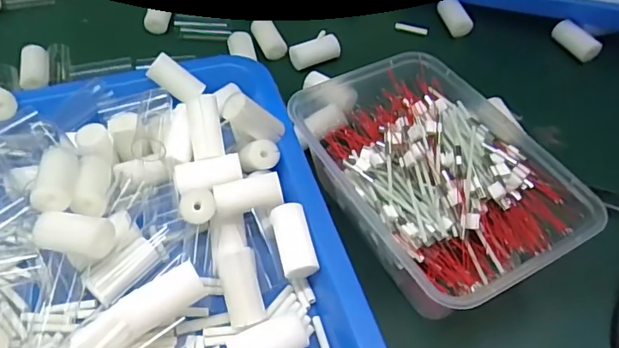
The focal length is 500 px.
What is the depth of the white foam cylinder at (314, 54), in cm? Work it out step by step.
Endpoints: (290, 60), (339, 43)
Real span ≈ 4.5 cm
Span in pixels = √((339 − 290)² + (60 − 43)²) = 52 px
Depth = focal length × real span ÷ span in pixels = 500 × 4.5 ÷ 52 = 43.3 cm
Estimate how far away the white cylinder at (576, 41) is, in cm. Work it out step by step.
Endpoints: (555, 25), (596, 56)
Real span ≈ 4.6 cm
Span in pixels = √((596 − 555)² + (56 − 25)²) = 51 px
Depth = focal length × real span ÷ span in pixels = 500 × 4.6 ÷ 51 = 45.1 cm
